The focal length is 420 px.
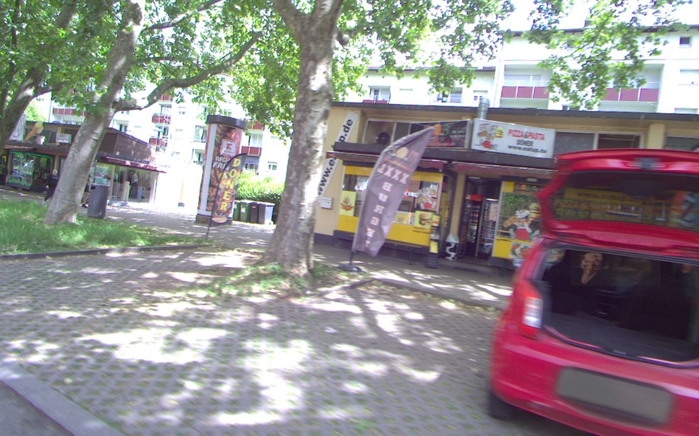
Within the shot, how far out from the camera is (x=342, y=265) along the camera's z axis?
834 centimetres

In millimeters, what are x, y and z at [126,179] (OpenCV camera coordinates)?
(-15028, -2487, 28818)

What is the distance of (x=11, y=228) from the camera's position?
8325 millimetres

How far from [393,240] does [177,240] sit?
5.49 metres

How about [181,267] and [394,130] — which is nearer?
[181,267]

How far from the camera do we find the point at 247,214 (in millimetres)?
21140

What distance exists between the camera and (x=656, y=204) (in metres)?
2.59

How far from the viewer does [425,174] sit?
11108mm

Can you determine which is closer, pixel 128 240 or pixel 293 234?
pixel 293 234

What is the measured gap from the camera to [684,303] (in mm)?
3269

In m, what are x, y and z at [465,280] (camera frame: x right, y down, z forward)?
(2.58, 1.33, 9.21)

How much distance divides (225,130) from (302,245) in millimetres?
11203

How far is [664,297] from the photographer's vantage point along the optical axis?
3282 mm

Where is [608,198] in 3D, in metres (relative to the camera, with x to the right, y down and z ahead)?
(1.75, -0.13, 2.78)

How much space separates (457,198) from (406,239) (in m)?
1.86

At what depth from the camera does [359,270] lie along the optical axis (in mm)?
8255

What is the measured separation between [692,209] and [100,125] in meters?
10.6

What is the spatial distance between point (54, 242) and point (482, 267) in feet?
31.1

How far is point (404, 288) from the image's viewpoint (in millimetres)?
7445

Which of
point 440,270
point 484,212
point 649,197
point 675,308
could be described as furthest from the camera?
point 484,212

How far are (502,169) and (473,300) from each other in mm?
3887

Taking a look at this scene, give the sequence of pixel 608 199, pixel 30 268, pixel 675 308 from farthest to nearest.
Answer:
pixel 30 268 > pixel 675 308 > pixel 608 199

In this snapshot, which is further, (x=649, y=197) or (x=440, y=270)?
(x=440, y=270)
